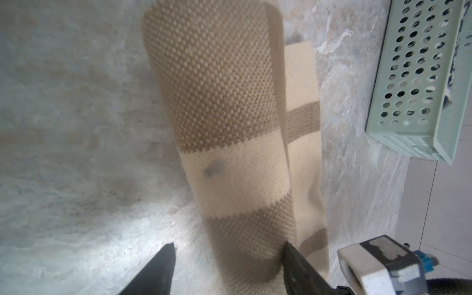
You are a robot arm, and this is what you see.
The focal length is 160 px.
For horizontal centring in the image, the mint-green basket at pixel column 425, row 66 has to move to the left.
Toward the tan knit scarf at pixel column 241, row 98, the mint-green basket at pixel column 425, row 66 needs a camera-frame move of 0.28 m left, 0.10 m down and 0.17 m back.
